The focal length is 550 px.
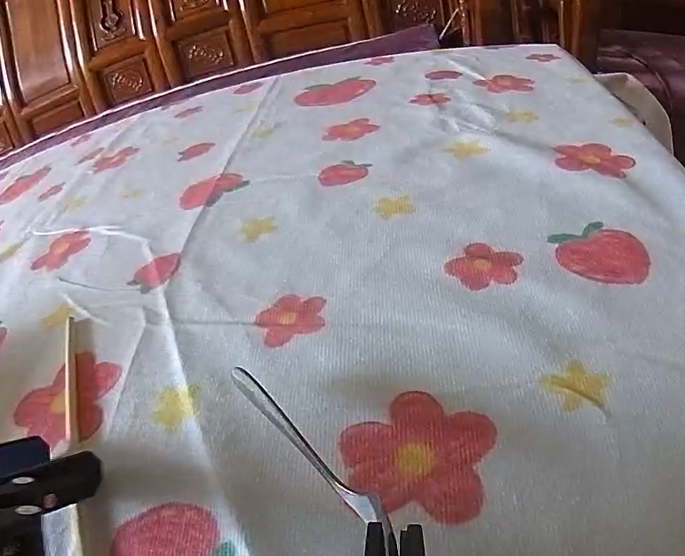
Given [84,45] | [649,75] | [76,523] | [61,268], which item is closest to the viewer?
[76,523]

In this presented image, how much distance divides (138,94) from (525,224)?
49.07 inches

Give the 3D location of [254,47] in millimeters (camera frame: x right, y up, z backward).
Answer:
(-209, 546, -1193)

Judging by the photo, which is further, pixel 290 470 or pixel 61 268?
pixel 61 268

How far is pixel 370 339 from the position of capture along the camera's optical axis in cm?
23.1

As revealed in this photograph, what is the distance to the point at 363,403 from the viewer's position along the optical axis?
0.667 ft

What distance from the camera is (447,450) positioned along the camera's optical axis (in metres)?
0.178

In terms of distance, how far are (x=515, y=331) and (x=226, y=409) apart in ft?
0.404

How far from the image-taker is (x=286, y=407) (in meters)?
0.211

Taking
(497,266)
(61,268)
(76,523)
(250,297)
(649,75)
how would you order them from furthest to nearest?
(649,75), (61,268), (250,297), (497,266), (76,523)

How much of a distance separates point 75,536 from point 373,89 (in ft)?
1.462

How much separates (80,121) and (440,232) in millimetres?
1326

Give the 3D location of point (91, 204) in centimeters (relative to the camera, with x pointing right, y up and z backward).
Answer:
(-21.7, 7.3, -44.3)

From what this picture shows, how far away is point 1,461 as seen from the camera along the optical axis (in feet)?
0.606

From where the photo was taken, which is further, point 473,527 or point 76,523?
point 76,523

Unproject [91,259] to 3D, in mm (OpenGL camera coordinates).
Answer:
(-176, 20, -358)

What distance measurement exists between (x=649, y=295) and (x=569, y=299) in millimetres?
39

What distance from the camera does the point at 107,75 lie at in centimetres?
124.9

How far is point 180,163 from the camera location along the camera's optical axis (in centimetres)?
45.5

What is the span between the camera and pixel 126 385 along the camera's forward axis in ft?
0.799

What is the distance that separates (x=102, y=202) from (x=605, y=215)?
382mm

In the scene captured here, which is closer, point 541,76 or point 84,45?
point 541,76

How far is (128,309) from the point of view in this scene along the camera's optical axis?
294mm
